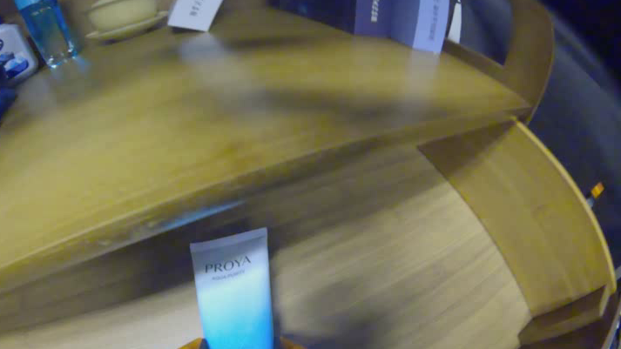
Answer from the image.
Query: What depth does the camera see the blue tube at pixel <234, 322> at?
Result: I'd estimate 12.1 centimetres.
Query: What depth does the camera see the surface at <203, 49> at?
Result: I'd estimate 16.7 centimetres.
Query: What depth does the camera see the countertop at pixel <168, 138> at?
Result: I'd estimate 9.3 centimetres.
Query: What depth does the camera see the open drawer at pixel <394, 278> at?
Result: I'd estimate 18.3 centimetres.
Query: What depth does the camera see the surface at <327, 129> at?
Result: I'd estimate 10.3 centimetres.
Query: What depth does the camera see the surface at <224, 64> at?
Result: I'd estimate 14.3 centimetres.
